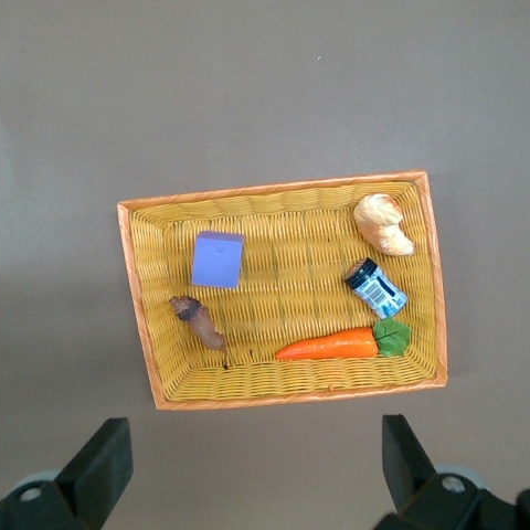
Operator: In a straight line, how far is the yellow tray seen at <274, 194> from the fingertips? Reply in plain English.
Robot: Something like 16.1 inches.
